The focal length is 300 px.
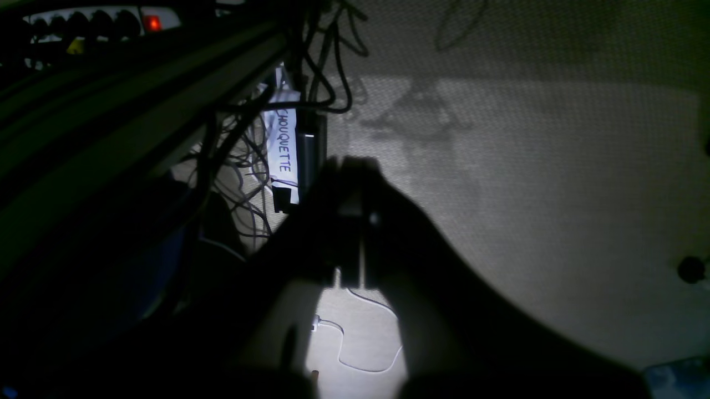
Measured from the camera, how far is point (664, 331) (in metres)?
0.98

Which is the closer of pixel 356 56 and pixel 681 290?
pixel 356 56

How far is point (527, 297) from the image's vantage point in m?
0.94

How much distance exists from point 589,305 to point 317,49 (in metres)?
1.08

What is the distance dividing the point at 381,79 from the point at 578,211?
0.61 m

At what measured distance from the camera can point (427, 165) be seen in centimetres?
75.4

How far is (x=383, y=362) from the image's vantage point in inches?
46.27

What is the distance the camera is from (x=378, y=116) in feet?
2.29

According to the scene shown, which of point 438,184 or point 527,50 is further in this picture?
point 438,184

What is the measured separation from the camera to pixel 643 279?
0.87 meters

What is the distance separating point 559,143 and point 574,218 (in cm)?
23.0

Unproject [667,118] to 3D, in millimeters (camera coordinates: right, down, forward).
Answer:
(675, -176, 649)

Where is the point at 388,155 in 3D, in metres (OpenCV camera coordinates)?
(0.080, -0.108, 0.748)

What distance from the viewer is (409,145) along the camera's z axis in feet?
2.39

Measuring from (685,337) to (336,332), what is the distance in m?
1.18

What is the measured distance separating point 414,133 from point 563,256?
567mm

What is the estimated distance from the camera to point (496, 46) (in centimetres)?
60.5

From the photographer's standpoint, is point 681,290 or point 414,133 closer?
point 414,133

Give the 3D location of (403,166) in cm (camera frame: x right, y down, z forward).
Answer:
(11.9, -8.4, 76.1)

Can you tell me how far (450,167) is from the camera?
29.56 inches

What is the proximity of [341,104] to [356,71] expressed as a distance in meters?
0.08
